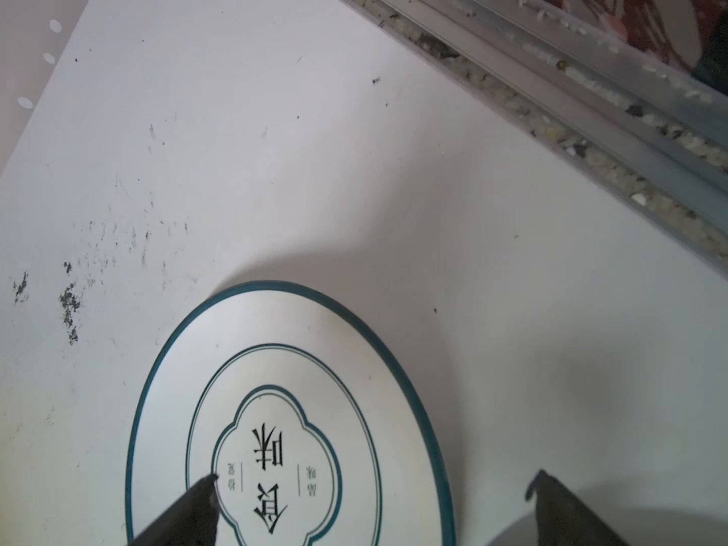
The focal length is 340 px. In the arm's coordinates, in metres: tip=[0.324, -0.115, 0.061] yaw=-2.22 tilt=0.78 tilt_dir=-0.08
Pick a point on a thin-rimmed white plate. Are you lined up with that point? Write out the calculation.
Thin-rimmed white plate: at (287, 447)
Spot straight below the gripper: (420, 460)
Offset right in the image ≈ -0.068 m
Offset up in the image ≈ -0.004 m
Image right, in the arm's axes = (cos(yaw), sin(yaw)) = (cos(-2.22), sin(-2.22)) = (-0.605, -0.797)
Image up, in the arm's axes = (-sin(yaw), cos(yaw)) = (0.797, -0.605)
Move = offset right × image right + offset up × image up = -0.068 × (-0.605, -0.797) + (-0.004) × (0.797, -0.605) = (0.038, 0.057) m
New position = tip + move = (0.324, -0.115) + (0.038, 0.057) = (0.362, -0.058) m
Distance to move = √(0.038² + 0.057²) = 0.069 m
Lined up (within 0.02 m)? 0.069 ≥ 0.02, so no
